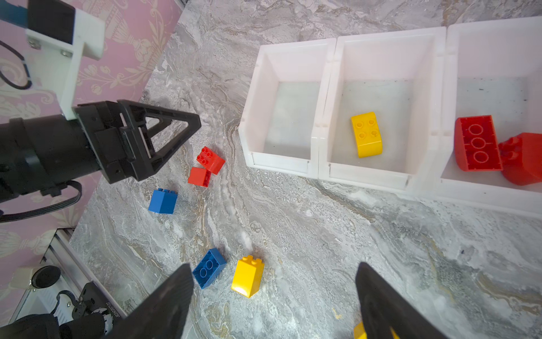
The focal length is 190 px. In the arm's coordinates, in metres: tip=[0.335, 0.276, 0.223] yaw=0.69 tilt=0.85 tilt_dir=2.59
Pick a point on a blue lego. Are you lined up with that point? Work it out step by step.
Blue lego: at (211, 264)
Spot straight below the gripper: (320, 247)
Gap right in the picture ≈ -0.180 m
Gap up in the picture ≈ -0.028 m
Picture right, in the arm's axes = (cos(yaw), sin(yaw)) = (cos(0.69), sin(0.69)) = (0.771, 0.637)
Picture up, in the arm's axes = (-sin(yaw), cos(yaw)) = (-0.637, 0.771)
Move = gap right * picture right + gap up * picture up = -0.180 * (0.771, 0.637) + (-0.028) * (-0.637, 0.771) = (-0.121, -0.136) m
Goal = tip + move = (0.335, 0.276) + (-0.121, -0.136) = (0.214, 0.140) m
Length of the move = sqrt((-0.121)^2 + (-0.136)^2) = 0.182 m
Lined up (within 0.02 m)? 0.182 >= 0.02, so no
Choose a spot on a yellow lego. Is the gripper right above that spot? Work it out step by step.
Yellow lego: at (249, 271)
Spot straight below the gripper: (320, 247)
Gap right in the picture ≈ -0.099 m
Gap up in the picture ≈ -0.031 m
Picture right, in the arm's axes = (cos(yaw), sin(yaw)) = (cos(0.69), sin(0.69)) = (0.771, 0.637)
Picture up, in the arm's axes = (-sin(yaw), cos(yaw)) = (-0.637, 0.771)
Move = gap right * picture right + gap up * picture up = -0.099 * (0.771, 0.637) + (-0.031) * (-0.637, 0.771) = (-0.057, -0.087) m
Goal = tip + move = (0.335, 0.276) + (-0.057, -0.087) = (0.278, 0.189) m
Length of the move = sqrt((-0.057)^2 + (-0.087)^2) = 0.104 m
Lined up (within 0.02 m)? 0.104 >= 0.02, so no
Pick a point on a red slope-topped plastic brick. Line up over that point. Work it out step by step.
Red slope-topped plastic brick: at (475, 139)
Spot straight below the gripper: (320, 247)
Gap right in the picture ≈ 0.197 m
Gap up in the picture ≈ 0.118 m
Picture right, in the arm's axes = (cos(yaw), sin(yaw)) = (cos(0.69), sin(0.69)) = (0.771, 0.637)
Picture up, in the arm's axes = (-sin(yaw), cos(yaw)) = (-0.637, 0.771)
Move = gap right * picture right + gap up * picture up = 0.197 * (0.771, 0.637) + 0.118 * (-0.637, 0.771) = (0.077, 0.216) m
Goal = tip + move = (0.335, 0.276) + (0.077, 0.216) = (0.412, 0.492) m
Length of the move = sqrt(0.077^2 + 0.216^2) = 0.229 m
Already lined up (within 0.02 m)? 0.229 >= 0.02, so no
